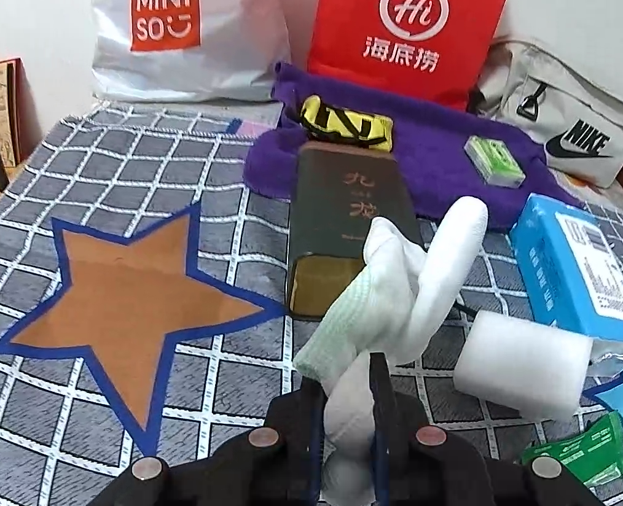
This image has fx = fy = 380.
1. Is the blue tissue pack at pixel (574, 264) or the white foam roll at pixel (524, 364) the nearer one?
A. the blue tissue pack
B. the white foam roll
B
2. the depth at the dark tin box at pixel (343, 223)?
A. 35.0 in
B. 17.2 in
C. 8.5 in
C
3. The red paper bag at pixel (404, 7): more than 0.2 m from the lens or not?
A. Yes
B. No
A
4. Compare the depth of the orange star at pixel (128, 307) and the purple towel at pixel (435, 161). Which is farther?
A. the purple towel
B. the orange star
A
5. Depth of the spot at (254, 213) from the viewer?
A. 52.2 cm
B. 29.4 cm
B
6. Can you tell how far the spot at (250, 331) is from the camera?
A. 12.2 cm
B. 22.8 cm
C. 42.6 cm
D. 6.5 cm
B
